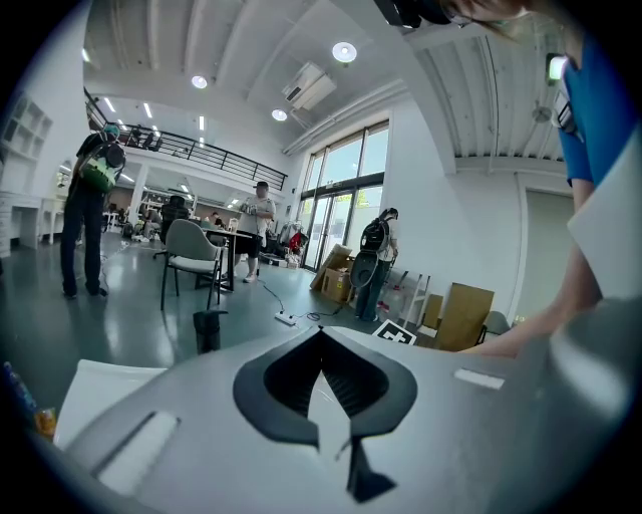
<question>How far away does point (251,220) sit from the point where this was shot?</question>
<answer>About 7.6 feet from the camera.</answer>
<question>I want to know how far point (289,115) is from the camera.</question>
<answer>Depth: 14.8 feet.</answer>
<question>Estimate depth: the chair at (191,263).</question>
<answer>Looks like 3.6 feet.</answer>
